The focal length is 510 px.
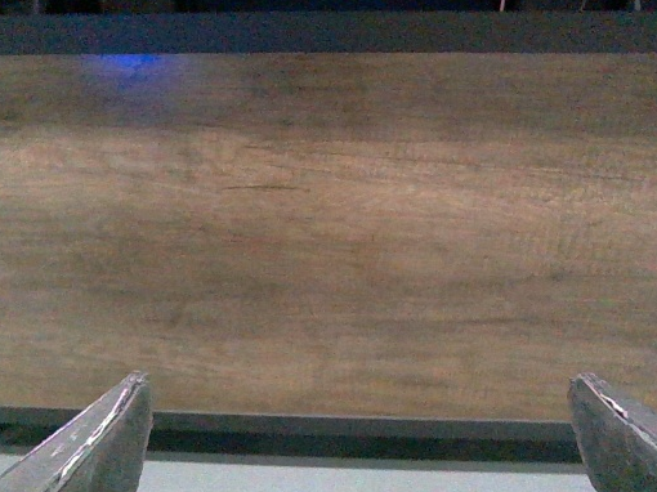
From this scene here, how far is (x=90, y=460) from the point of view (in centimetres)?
7.4

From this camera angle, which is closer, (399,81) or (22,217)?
(399,81)

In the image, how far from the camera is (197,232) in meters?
0.497

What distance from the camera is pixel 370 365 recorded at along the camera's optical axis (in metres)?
0.573

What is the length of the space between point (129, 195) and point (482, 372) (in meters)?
0.417

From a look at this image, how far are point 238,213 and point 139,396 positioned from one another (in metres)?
0.402

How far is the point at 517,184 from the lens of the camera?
0.467 metres

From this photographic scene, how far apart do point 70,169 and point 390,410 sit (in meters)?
0.437

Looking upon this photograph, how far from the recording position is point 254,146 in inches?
17.97

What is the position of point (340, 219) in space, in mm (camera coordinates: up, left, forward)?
(24, -11, 487)

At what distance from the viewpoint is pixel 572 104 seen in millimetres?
435

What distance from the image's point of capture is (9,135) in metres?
0.456

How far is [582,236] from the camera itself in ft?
1.601

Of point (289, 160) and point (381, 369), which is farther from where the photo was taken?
point (381, 369)

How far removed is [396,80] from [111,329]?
0.391 meters

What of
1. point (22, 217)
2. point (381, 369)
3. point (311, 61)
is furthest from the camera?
point (381, 369)

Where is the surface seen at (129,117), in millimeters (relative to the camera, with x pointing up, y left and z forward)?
(111, 173, 448)

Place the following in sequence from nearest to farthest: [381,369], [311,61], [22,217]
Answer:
[311,61]
[22,217]
[381,369]

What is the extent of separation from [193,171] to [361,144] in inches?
6.04

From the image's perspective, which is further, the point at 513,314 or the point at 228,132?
the point at 513,314

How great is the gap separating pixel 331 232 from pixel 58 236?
27.1 cm

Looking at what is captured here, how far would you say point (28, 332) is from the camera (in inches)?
21.84

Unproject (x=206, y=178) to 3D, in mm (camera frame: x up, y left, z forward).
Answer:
(62, 111, 472)
